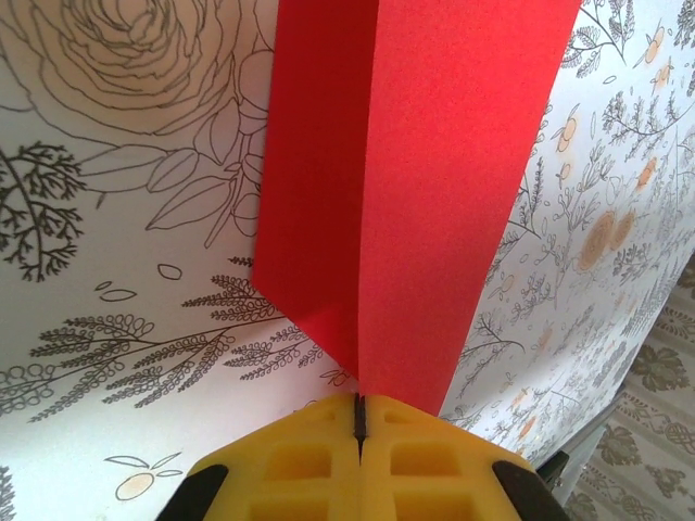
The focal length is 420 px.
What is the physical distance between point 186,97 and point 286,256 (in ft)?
0.120

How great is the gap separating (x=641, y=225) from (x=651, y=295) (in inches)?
7.22

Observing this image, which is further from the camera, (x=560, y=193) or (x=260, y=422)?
(x=560, y=193)

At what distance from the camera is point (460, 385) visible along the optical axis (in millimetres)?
207

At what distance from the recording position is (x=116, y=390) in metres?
0.089

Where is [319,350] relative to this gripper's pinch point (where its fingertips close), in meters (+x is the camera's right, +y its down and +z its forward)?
(-0.011, -0.008, 0.033)

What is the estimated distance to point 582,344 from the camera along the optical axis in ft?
1.099

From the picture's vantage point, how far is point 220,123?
0.080 meters

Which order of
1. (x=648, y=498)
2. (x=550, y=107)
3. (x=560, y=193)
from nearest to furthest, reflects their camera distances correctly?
(x=550, y=107) → (x=560, y=193) → (x=648, y=498)

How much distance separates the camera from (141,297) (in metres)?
0.084

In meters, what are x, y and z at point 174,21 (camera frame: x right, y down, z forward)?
(-0.029, -0.039, 0.068)

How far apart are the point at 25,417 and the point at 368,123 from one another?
8.4 centimetres

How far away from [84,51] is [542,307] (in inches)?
9.26

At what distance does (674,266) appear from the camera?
1.501ft

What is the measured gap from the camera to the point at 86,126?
66 mm

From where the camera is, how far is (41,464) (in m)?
0.085

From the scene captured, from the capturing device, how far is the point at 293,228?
8.9 cm

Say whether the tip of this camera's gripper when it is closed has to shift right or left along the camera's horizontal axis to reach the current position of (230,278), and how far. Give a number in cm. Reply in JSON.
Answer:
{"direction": "left", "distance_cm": 2.9}

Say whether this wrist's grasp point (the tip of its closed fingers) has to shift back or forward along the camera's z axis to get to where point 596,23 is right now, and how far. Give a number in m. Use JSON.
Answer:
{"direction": "forward", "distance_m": 0.056}

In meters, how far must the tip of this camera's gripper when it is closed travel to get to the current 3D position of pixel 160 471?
0.055

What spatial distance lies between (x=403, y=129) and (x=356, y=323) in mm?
40

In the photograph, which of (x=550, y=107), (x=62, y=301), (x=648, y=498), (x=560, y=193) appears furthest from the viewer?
(x=648, y=498)

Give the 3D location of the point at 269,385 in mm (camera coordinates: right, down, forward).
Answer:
(-23, 35, 119)

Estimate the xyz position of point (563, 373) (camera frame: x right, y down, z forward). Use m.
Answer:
(0.167, 0.089, 0.332)

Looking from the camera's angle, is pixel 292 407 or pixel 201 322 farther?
pixel 292 407

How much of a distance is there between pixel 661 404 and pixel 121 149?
0.727 m

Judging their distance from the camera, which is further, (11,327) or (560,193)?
(560,193)
